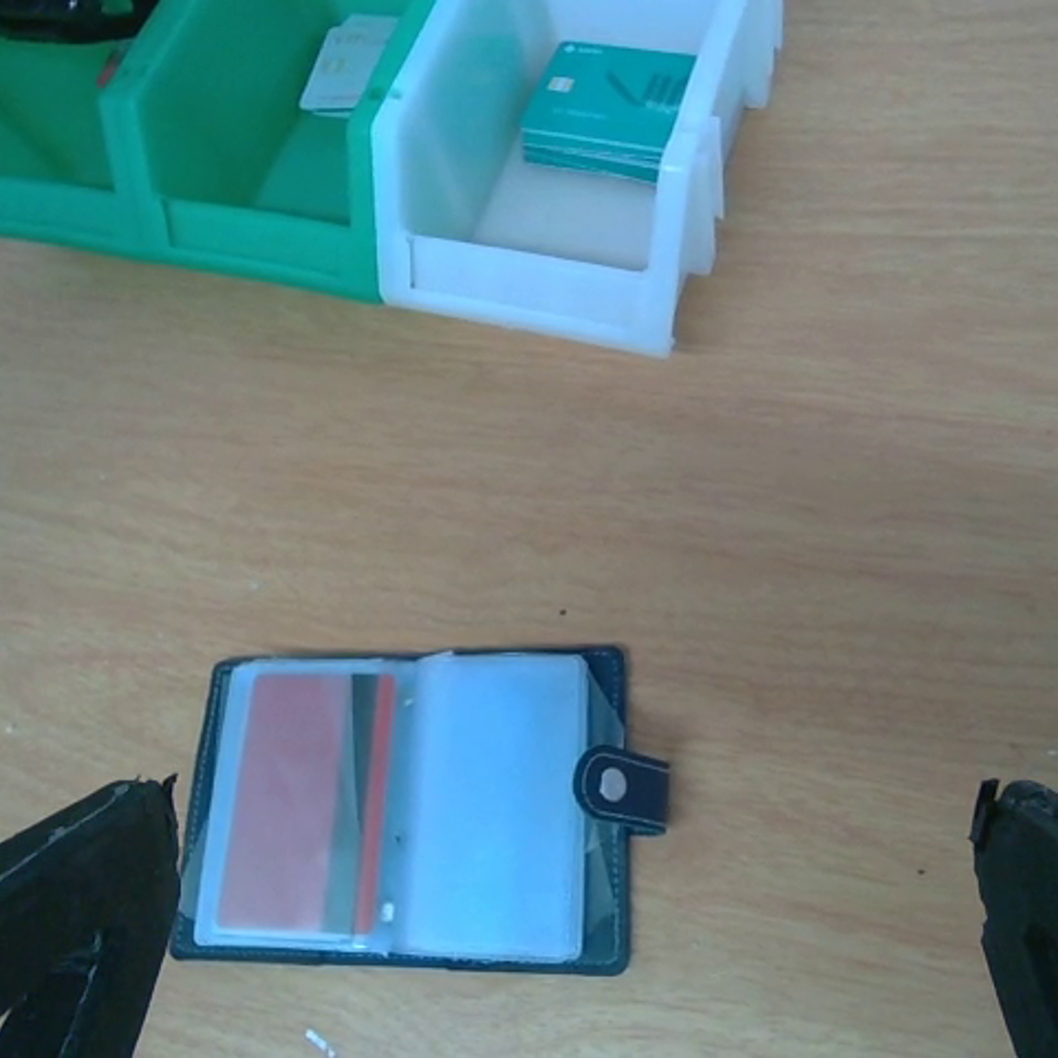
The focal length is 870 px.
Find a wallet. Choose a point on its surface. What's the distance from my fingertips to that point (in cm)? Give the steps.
Where the fingertips would meet: at (572, 829), depth ≈ 9.5 cm
Wallet: at (404, 810), depth ≈ 29.0 cm
Forward = object depth - fingertip depth = 29.0 - 9.5 = 19.5 cm
Right of the fingertips ≈ -5.5 cm
Down from the fingertips ≈ 6.2 cm
Distance = √(forward² + right² + down²) = √(19.5² + (-5.5)² + 6.2²) = 21.2 cm
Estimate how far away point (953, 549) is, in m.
0.293
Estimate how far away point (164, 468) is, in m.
0.376
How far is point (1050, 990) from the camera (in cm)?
8.0
